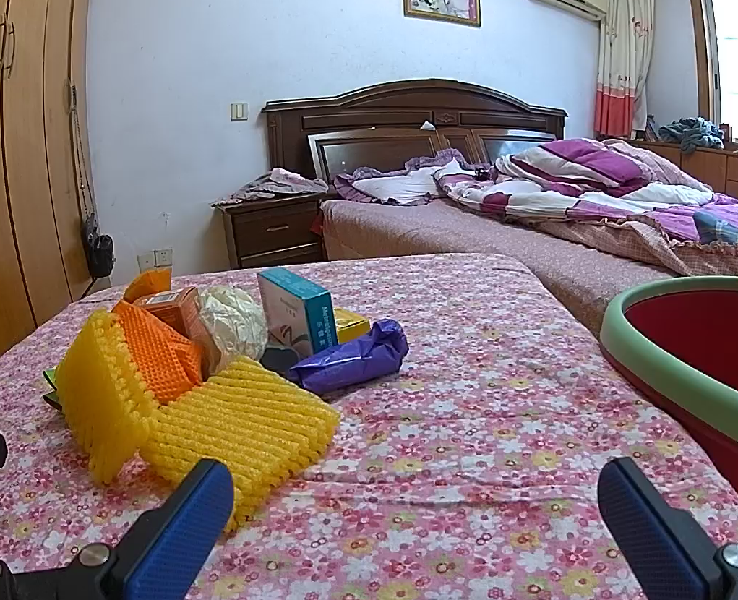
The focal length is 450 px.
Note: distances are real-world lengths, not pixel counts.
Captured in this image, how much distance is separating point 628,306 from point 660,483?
18.7 centimetres

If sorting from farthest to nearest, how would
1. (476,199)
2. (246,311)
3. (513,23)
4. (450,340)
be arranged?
(513,23)
(476,199)
(450,340)
(246,311)

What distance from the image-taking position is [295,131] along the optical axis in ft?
7.04

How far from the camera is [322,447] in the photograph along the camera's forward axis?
190 mm

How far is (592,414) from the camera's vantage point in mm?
199

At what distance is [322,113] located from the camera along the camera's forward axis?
7.114 feet

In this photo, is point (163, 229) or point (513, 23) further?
point (513, 23)

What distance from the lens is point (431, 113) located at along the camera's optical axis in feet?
7.95

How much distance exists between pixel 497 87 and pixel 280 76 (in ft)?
4.66

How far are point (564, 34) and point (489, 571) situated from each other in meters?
3.63

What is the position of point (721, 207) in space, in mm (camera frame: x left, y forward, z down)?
(-1443, 1393, -427)

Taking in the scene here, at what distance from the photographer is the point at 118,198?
1868 millimetres

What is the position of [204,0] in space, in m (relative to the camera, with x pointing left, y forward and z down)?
(0.867, 1.760, -1.519)

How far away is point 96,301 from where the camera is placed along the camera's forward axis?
1.639ft

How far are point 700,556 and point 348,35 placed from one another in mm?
2571

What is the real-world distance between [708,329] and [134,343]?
451mm

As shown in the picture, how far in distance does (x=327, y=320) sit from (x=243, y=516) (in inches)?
5.42

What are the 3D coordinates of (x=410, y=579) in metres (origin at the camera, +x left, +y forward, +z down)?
(-0.012, 0.127, 0.093)

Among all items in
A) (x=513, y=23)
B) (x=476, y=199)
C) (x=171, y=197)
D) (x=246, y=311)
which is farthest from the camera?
(x=513, y=23)

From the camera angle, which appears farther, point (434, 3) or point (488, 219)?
point (434, 3)

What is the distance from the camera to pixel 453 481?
170 mm

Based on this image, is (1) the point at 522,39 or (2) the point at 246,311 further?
(1) the point at 522,39

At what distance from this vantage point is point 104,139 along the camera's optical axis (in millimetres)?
1759
